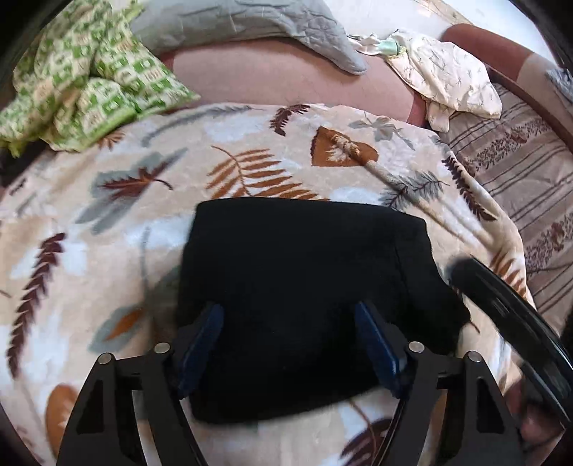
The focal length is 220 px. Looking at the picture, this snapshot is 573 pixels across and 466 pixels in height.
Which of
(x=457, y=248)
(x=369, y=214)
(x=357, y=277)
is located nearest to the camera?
(x=357, y=277)

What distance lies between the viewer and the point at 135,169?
0.765 ft

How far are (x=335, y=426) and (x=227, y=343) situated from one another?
99mm

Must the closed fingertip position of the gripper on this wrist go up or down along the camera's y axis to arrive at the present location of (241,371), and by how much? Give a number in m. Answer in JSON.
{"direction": "down", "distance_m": 0.043}

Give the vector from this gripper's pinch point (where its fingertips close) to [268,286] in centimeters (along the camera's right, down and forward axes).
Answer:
(-1.4, -0.7, 1.3)

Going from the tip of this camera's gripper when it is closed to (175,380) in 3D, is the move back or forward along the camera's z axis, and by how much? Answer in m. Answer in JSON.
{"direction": "back", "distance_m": 0.072}

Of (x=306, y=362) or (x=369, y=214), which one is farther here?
(x=369, y=214)

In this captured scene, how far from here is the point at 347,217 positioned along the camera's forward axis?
0.577 ft

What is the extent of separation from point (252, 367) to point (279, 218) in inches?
4.30

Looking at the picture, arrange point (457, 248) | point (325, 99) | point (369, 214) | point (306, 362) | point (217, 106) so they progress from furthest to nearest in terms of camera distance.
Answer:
point (325, 99) → point (217, 106) → point (457, 248) → point (369, 214) → point (306, 362)

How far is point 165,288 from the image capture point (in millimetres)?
149

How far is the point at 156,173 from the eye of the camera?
22.5cm

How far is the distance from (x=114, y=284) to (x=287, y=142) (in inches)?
11.37

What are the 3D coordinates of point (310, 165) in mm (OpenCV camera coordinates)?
(28, -107, 280)

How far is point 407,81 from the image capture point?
1.349ft

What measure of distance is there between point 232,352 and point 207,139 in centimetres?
28.9

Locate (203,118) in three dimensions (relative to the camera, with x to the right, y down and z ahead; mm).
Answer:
(-154, -226, 325)

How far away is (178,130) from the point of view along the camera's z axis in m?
0.298

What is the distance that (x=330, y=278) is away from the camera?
0.496 ft

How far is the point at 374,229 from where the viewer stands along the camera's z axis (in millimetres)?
173

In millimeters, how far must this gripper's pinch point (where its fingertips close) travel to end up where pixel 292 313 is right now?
11

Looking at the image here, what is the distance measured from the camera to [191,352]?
0.234 feet

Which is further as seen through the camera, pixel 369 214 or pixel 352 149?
pixel 352 149

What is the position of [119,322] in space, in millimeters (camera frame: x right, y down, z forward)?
(-134, 61, 127)

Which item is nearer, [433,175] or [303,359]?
[303,359]

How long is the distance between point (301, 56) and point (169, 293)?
1.721 feet

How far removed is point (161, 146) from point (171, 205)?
15.5 cm
